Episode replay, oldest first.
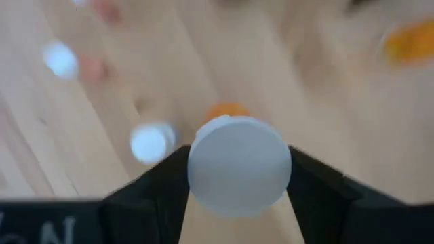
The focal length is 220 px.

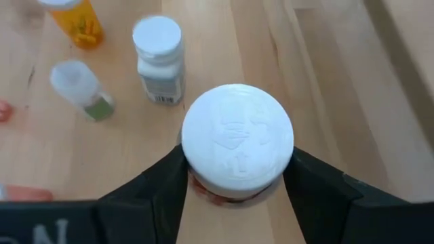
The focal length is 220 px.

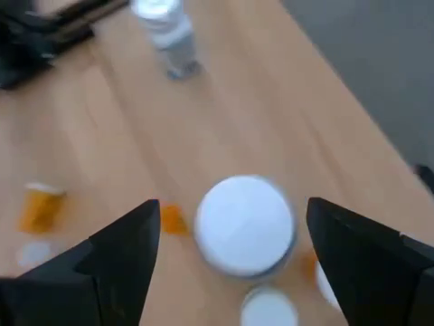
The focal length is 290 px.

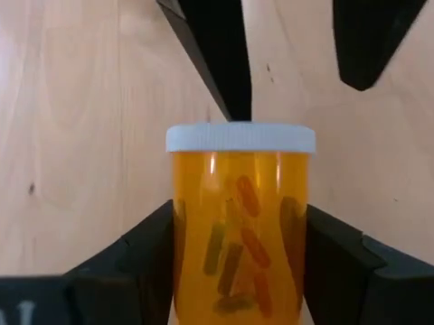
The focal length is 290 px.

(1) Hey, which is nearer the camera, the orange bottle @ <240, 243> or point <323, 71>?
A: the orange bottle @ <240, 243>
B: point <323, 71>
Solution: A
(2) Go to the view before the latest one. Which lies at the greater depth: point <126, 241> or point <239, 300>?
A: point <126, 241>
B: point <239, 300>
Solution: B
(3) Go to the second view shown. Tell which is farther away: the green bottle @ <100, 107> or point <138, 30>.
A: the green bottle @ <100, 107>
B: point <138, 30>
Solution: A
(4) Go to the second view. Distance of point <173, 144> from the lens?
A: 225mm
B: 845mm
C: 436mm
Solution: A
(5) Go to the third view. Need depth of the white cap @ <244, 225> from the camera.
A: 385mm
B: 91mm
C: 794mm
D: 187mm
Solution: D
